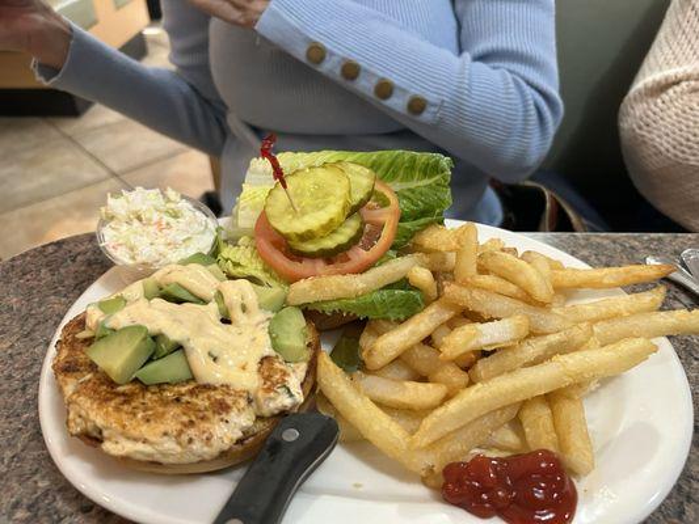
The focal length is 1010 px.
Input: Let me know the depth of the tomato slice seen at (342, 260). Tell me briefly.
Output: From the lens, the tomato slice seen at (342, 260) is about 539 mm away.
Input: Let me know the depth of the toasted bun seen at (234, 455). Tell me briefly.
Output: From the lens, the toasted bun seen at (234, 455) is about 448 mm away.
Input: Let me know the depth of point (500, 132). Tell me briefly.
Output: From the lens, point (500, 132) is about 637 mm away.
